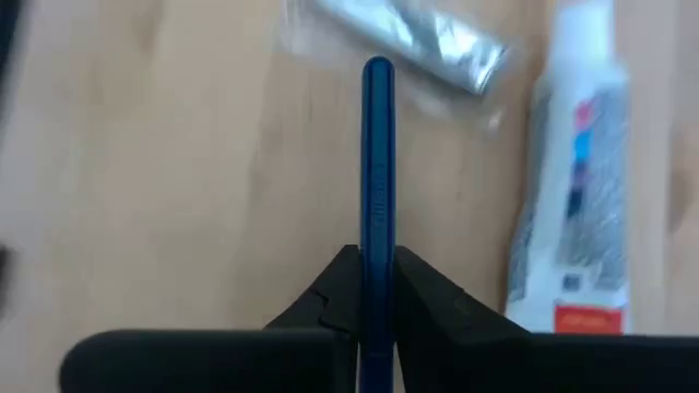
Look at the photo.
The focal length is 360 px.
Sliding the camera sideways to centre the white tube, which way should it move, right or left?
A: right
B: left
A
Would the white tube have to move rightward in the picture to reach its centre?
A: no
B: yes
A
